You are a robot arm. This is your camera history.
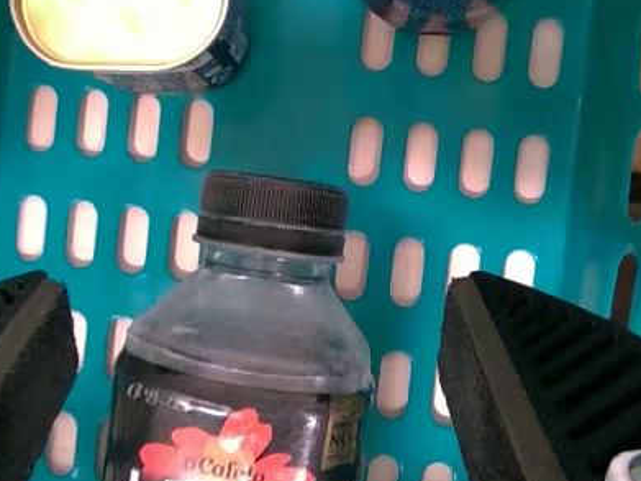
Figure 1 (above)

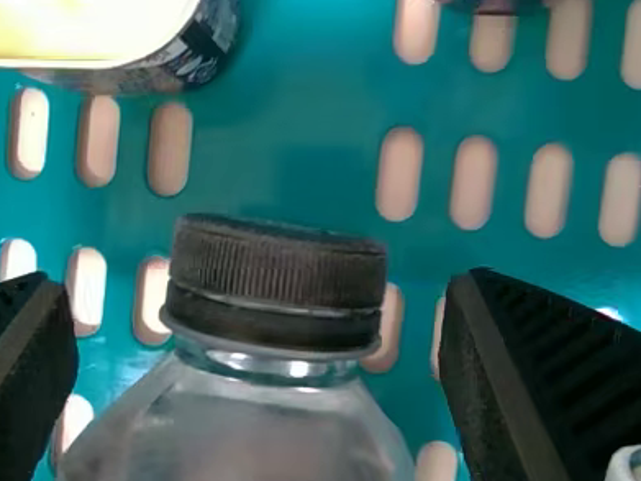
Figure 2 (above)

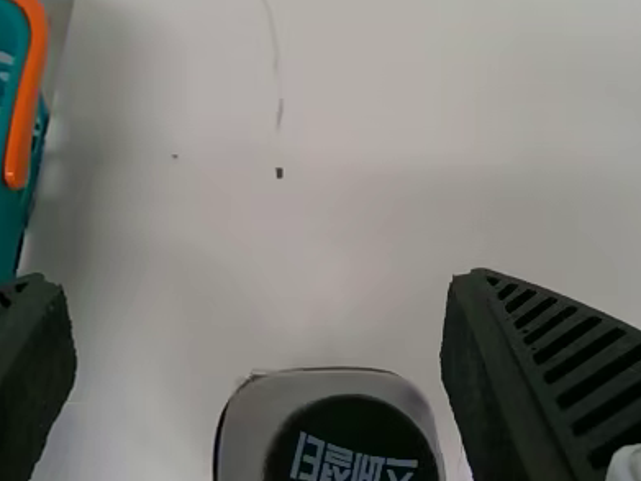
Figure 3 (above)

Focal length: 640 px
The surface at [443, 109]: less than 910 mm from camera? Yep.
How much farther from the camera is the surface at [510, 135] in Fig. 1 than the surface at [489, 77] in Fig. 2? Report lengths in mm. 55 mm.
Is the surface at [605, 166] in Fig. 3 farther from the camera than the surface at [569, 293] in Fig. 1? Yep.
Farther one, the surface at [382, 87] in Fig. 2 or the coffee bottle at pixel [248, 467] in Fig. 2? The surface at [382, 87] in Fig. 2.
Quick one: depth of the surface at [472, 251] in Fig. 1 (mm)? 209 mm.
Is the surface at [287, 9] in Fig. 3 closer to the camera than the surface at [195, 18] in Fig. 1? Nope.
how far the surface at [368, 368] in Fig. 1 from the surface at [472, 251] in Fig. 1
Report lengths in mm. 65 mm.
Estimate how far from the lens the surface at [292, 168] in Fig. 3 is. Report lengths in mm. 348 mm.
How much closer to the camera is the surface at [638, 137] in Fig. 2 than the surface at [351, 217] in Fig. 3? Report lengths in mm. 188 mm.
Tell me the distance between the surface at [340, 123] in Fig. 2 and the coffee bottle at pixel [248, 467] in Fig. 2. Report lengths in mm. 85 mm.
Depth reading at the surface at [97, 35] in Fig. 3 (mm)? 369 mm.
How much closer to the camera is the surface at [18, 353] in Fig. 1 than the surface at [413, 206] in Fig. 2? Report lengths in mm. 61 mm.
